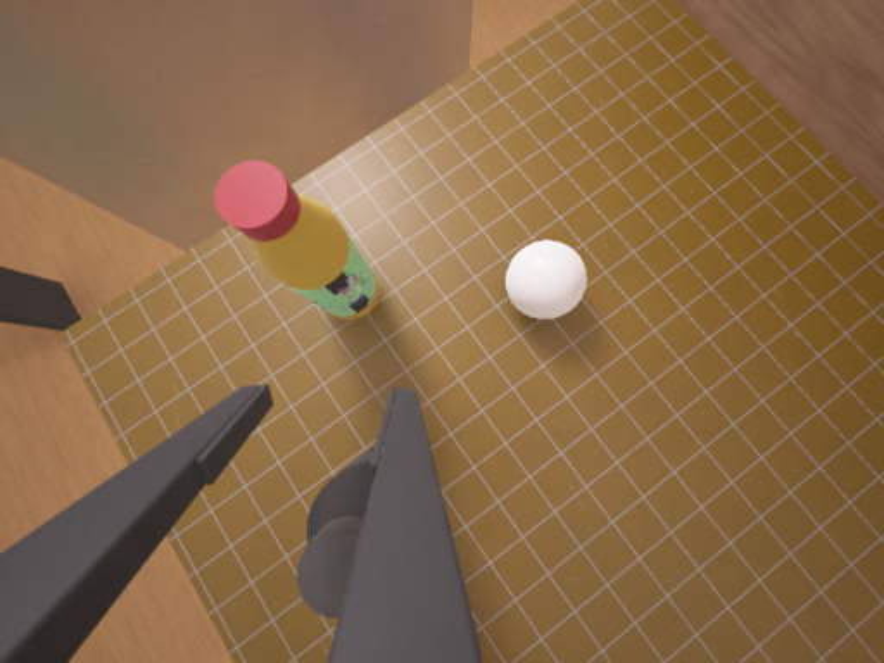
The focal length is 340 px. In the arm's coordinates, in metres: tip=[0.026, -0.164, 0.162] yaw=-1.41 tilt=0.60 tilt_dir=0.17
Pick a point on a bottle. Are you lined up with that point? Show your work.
Bottle: at (297, 239)
Where the gripper would land if lowered vertically: (402, 390)
Error right in the picture ≈ -0.035 m
Error up in the picture ≈ 0.070 m
Picture right, in the arm's axes = (cos(yaw), sin(yaw)) = (cos(-1.41), sin(-1.41)) = (0.160, -0.987)
Picture up, in the arm's axes = (-sin(yaw), cos(yaw)) = (0.987, 0.160)
Move = error right * picture right + error up * picture up = -0.035 * (0.160, -0.987) + 0.070 * (0.987, 0.160) = (0.063, 0.046) m
Goal = tip + move = (0.026, -0.164) + (0.063, 0.046) = (0.089, -0.118) m
Length of the move = sqrt(0.063^2 + 0.046^2) = 0.078 m
Lined up (within 0.02 m)? 0.078 >= 0.02, so no
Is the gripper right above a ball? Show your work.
Ball: at (546, 280)
Where the gripper would land if lowered vertically: (402, 390)
Error right in the picture ≈ 0.099 m
Error up in the picture ≈ 0.074 m
Picture right, in the arm's axes = (cos(yaw), sin(yaw)) = (cos(-1.41), sin(-1.41)) = (0.160, -0.987)
Picture up, in the arm's axes = (-sin(yaw), cos(yaw)) = (0.987, 0.160)
Move = error right * picture right + error up * picture up = 0.099 * (0.160, -0.987) + 0.074 * (0.987, 0.160) = (0.089, -0.086) m
Goal = tip + move = (0.026, -0.164) + (0.089, -0.086) = (0.115, -0.250) m
Length of the move = sqrt(0.089^2 + (-0.086)^2) = 0.124 m
Lined up (within 0.02 m)? 0.124 >= 0.02, so no
